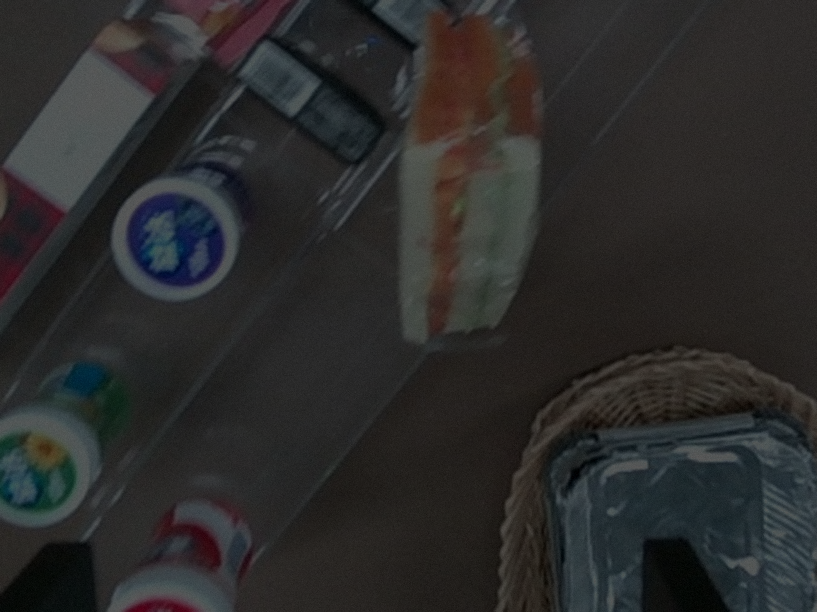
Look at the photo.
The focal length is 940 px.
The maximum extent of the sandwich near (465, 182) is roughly 145 millimeters.
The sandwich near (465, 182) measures 51 millimeters across.
